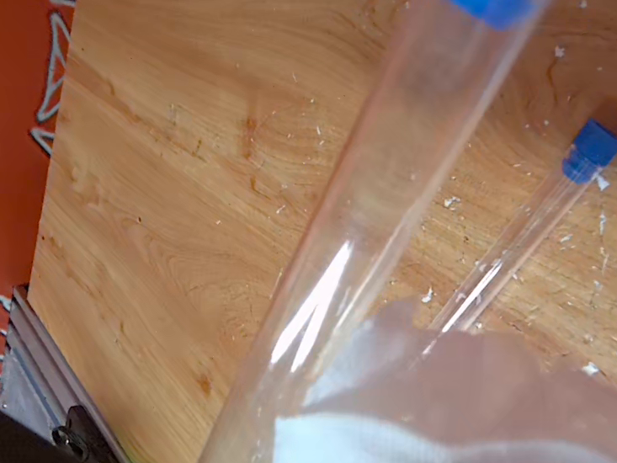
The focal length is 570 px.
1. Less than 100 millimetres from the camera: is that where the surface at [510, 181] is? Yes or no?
no
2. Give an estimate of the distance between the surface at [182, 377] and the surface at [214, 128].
Roughly 176 millimetres.
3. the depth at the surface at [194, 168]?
436 millimetres or so.
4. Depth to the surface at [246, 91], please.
Somewhere near 394 millimetres.
